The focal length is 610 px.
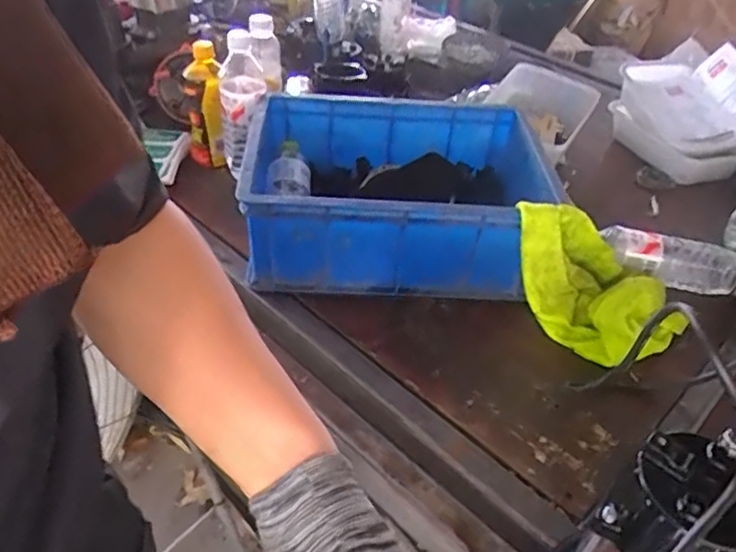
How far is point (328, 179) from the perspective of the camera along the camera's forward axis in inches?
39.73

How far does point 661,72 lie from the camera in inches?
41.13

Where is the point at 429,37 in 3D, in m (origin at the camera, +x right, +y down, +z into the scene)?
(0.139, -0.544, 1.399)

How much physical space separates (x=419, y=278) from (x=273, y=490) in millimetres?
449

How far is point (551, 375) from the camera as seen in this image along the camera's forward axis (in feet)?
2.358

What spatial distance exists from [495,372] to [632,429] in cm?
15.5

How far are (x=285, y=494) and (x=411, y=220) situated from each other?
0.424 meters

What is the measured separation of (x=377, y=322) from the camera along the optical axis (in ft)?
2.524

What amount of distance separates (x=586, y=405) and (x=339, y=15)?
0.940m

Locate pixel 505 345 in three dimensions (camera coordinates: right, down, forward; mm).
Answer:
(169, 85, 756)

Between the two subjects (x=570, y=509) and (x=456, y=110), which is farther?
(x=456, y=110)

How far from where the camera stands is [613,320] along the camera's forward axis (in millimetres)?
725

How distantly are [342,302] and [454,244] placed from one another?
0.160 metres

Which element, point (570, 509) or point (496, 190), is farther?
point (496, 190)

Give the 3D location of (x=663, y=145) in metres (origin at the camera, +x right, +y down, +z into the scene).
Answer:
(0.511, -0.225, 1.062)

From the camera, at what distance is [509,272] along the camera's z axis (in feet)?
2.506

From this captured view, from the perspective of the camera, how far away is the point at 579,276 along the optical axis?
771 millimetres

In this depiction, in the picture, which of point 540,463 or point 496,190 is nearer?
point 540,463

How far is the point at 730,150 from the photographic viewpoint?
0.971m

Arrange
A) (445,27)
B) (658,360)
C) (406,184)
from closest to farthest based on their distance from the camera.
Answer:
(658,360)
(406,184)
(445,27)

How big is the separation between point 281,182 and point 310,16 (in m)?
0.607

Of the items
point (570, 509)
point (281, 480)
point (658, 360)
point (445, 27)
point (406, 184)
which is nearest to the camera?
point (281, 480)

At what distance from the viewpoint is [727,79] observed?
1.060m
